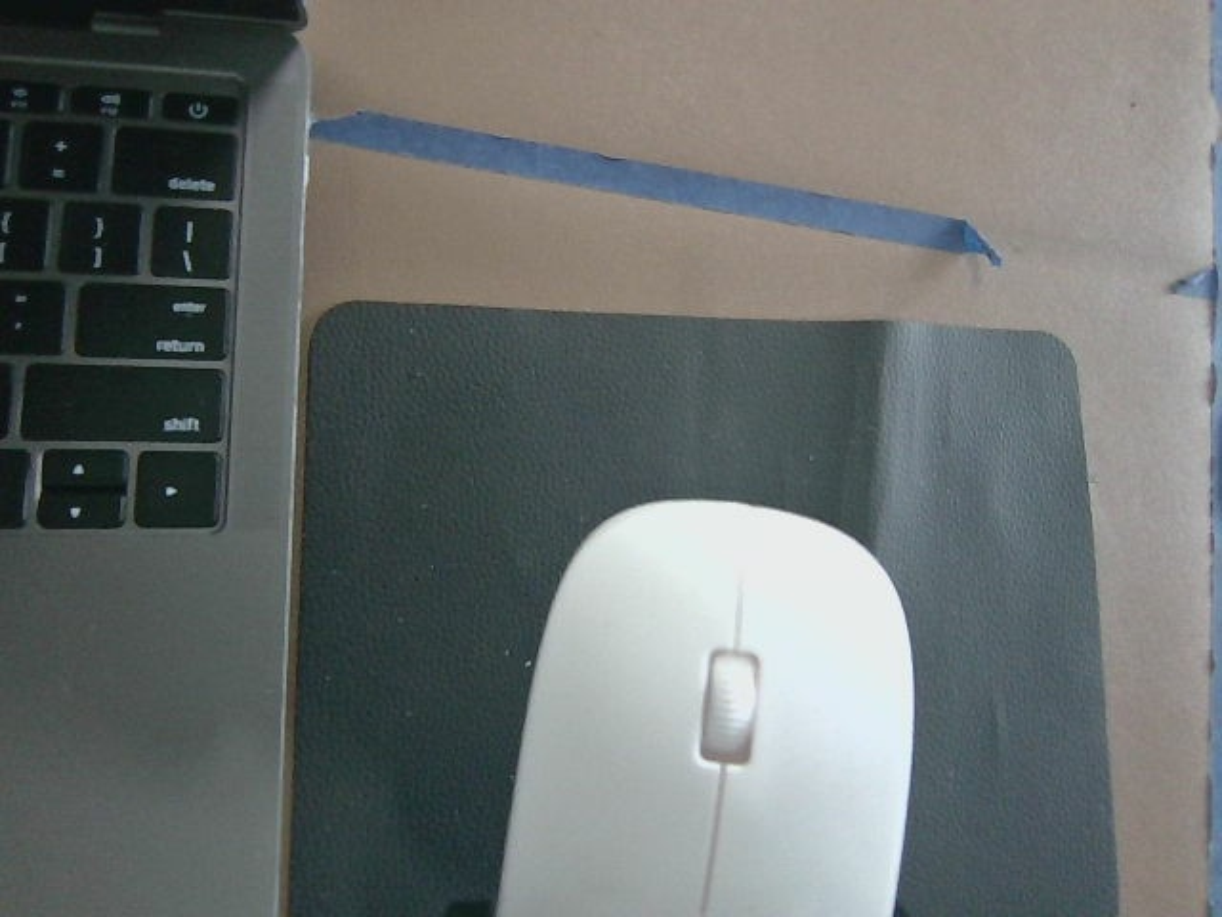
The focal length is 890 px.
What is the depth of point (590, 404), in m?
0.223
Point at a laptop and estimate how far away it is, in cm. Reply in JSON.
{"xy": [155, 119], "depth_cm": 20.5}
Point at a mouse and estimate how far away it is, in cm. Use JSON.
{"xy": [715, 759], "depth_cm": 11.7}
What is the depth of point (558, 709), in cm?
12.2
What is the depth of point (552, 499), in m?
0.218
